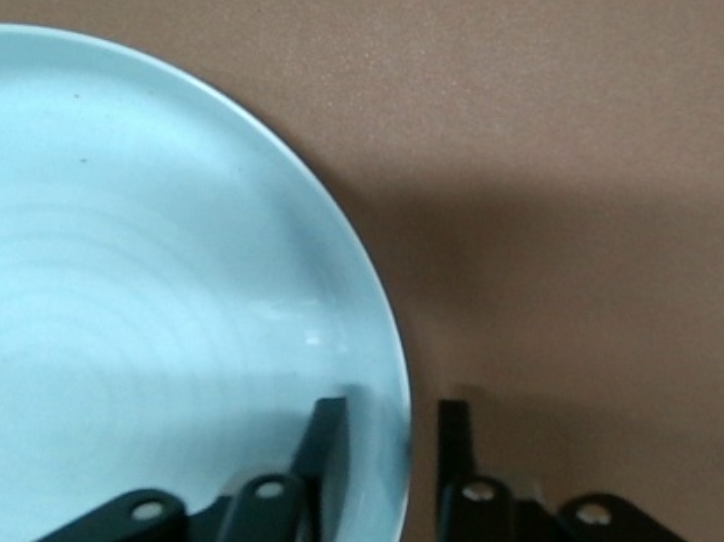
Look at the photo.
In the gripper's frame, the plate at [127, 292] sits relative to its pointing line, up or down, at 1.4 inches up.
Along where the gripper points, the separation between its tips and the plate at [127, 292] is 0.3 inches.
Seen from the wrist camera, the plate at [127, 292] is offset from the fingertips by 2.6 inches left.
